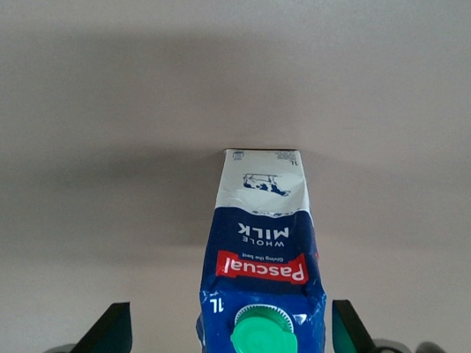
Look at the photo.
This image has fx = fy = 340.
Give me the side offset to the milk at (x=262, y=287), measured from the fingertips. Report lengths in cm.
right: 1.6 centimeters
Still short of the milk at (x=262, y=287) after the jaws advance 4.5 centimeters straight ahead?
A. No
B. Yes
A
